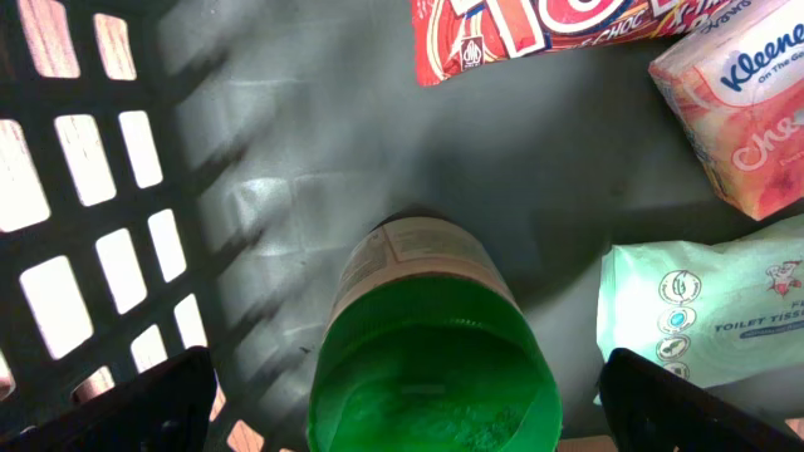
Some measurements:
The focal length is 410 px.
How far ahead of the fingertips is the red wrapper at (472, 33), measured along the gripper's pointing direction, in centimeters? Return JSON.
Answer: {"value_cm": 8.2}
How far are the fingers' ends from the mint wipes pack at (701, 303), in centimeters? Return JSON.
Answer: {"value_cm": 13.3}
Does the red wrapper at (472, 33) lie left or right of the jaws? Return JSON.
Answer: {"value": "right"}
